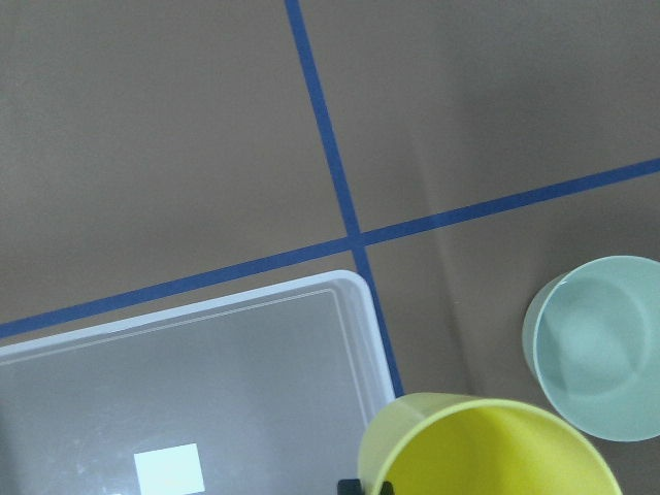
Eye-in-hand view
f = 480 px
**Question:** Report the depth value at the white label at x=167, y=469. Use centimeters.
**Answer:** About 32.2 centimeters.

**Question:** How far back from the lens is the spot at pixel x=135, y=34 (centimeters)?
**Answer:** The spot at pixel x=135, y=34 sits about 32.4 centimeters away.

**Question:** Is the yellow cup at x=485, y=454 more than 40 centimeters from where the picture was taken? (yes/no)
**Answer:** No.

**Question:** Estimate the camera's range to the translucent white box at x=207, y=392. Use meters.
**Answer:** 0.323 meters from the camera.

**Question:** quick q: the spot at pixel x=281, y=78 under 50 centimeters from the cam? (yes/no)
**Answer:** Yes.

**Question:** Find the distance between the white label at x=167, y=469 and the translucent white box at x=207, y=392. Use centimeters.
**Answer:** Best guess: 5.8 centimeters.

